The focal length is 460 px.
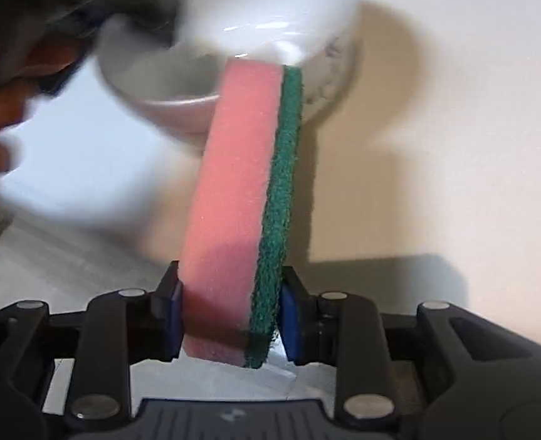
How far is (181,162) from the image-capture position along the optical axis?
260 mm

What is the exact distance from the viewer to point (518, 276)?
0.616ft

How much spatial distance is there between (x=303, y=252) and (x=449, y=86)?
0.125 m

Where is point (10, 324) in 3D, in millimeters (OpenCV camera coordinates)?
(-49, 21, 78)

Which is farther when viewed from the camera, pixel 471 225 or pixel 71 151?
pixel 71 151

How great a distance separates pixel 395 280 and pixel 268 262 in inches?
3.78

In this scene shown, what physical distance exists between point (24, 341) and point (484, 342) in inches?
3.23

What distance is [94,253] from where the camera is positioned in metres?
0.245

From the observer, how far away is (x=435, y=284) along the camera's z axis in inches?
7.76

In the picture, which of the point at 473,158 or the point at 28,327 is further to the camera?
the point at 473,158

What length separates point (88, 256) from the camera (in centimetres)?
24.6

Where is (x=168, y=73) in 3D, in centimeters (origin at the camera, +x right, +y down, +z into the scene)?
(-6.2, -9.0, 27.2)

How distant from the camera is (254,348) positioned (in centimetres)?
12.6

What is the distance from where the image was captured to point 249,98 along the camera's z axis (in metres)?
0.145

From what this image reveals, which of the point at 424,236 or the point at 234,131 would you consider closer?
the point at 234,131

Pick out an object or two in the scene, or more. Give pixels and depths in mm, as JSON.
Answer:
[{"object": "sponge", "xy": [239, 194], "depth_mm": 133}, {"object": "pale worktop", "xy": [528, 131], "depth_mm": 217}]

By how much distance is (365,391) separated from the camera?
6.7cm
